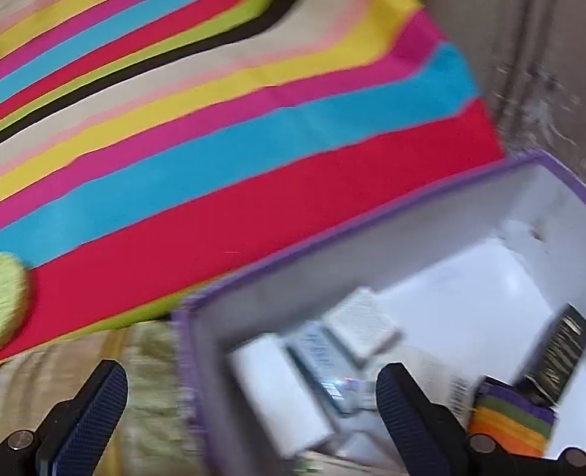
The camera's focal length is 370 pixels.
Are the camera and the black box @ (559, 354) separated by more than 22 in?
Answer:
no
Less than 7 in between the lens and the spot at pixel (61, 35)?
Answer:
no
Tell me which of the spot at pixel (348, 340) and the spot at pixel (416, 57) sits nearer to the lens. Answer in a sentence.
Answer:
Of the spot at pixel (416, 57) and the spot at pixel (348, 340), the one nearer the lens is the spot at pixel (348, 340).
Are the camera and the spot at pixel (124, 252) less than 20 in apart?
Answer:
yes
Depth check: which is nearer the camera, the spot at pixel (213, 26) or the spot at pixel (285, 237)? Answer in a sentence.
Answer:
Between the spot at pixel (213, 26) and the spot at pixel (285, 237), the lens is nearest to the spot at pixel (285, 237).
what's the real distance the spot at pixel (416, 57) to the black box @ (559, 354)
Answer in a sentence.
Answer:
The Euclidean distance from the spot at pixel (416, 57) to the black box @ (559, 354) measures 11.2 in.
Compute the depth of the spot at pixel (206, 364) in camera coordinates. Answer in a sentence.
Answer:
The distance from the camera to the spot at pixel (206, 364) is 7.8 in.
